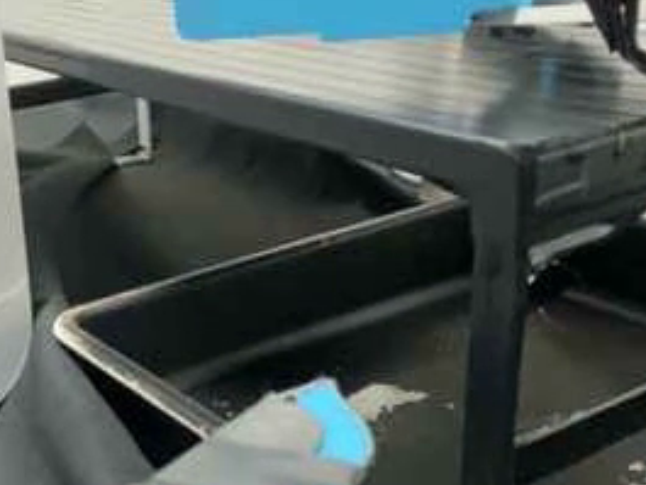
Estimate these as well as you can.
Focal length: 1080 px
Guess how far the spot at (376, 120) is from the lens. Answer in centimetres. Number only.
28.7
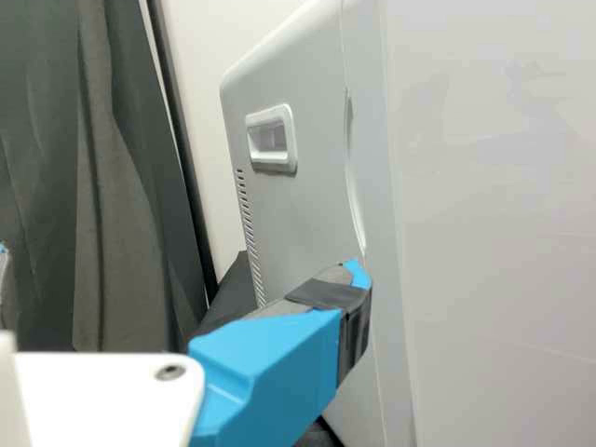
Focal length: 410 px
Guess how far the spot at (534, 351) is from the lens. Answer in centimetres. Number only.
23.3
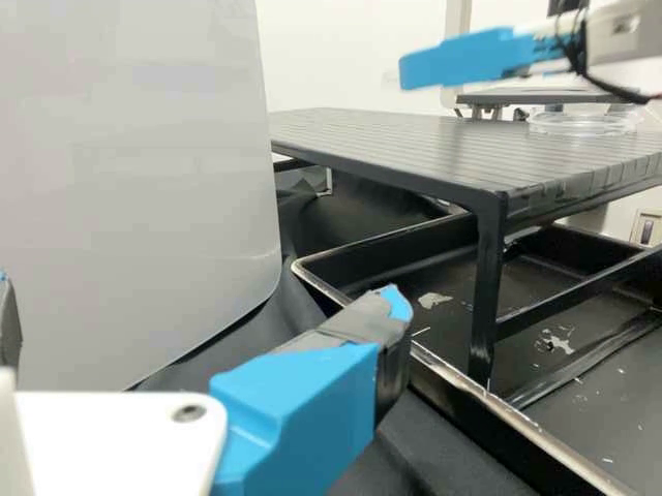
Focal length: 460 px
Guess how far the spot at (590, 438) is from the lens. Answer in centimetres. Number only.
28.4
